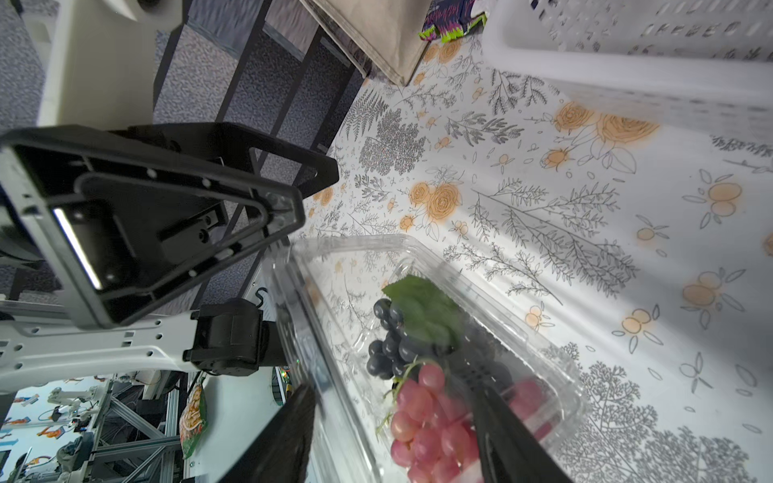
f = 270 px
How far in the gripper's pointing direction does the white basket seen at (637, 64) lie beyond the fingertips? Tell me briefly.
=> Around 8.2cm to go.
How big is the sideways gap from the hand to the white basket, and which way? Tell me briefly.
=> It's 11.1cm right.
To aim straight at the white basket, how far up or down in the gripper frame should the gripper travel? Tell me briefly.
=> Approximately 10.1cm up.
